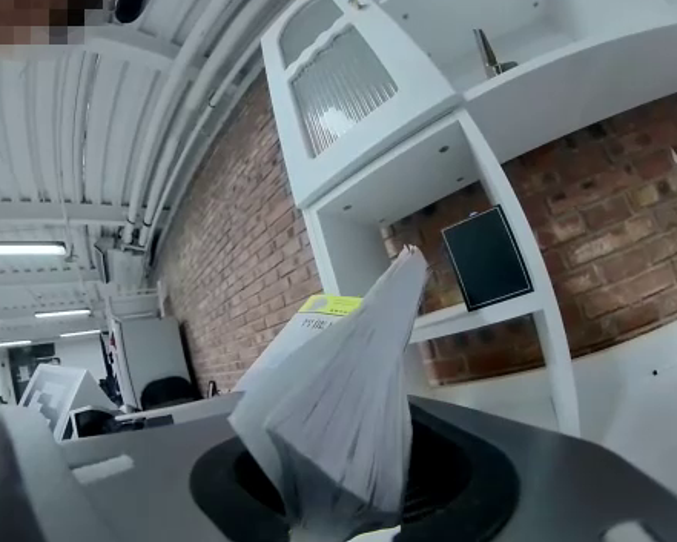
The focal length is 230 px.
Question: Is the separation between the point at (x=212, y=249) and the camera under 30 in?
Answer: Nope

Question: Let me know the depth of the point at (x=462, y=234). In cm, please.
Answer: About 28.0 cm.

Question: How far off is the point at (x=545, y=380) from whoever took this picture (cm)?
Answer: Around 32.6 cm.

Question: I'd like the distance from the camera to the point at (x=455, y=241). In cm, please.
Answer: It's roughly 28.6 cm from the lens.

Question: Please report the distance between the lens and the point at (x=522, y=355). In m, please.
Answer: Maybe 0.411 m.

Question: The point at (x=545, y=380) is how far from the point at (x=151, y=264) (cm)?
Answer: My estimate is 411.4 cm.

